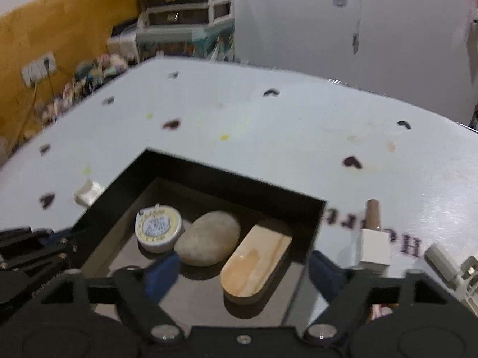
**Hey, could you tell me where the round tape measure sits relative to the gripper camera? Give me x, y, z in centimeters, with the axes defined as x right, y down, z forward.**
[-8.9, 4.1, 26.1]

